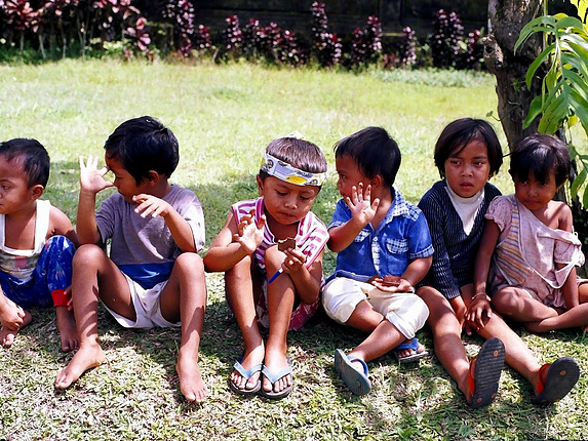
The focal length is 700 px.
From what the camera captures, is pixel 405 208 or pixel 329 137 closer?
pixel 405 208

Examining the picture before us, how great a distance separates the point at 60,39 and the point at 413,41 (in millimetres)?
5790

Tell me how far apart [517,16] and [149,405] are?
2958mm

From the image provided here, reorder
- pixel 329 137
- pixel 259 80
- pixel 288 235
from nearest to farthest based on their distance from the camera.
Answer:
1. pixel 288 235
2. pixel 329 137
3. pixel 259 80

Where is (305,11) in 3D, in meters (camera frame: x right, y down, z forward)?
(0.20, -3.71, 12.41)

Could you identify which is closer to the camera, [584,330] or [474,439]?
[474,439]

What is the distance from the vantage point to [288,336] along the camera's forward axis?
342 cm

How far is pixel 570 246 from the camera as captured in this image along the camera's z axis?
352 centimetres

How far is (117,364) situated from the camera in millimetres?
3108

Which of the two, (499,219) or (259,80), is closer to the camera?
(499,219)

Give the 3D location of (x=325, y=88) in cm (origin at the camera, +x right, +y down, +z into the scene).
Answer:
(46, -189, 1001)

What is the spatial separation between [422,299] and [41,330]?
183cm

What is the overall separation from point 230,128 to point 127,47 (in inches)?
178

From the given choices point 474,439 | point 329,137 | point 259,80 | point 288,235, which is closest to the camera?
point 474,439

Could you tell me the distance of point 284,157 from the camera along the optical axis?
313cm

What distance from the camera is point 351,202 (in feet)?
10.6

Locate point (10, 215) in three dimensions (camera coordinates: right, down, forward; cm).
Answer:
(-137, -2, 339)

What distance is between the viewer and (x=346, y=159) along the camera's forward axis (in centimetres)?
334

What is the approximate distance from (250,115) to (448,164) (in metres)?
4.81

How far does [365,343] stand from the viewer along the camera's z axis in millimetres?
3157

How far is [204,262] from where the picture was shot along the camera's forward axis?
314 cm

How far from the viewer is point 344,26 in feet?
40.4

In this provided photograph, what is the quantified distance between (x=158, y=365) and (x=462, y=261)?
1.62m
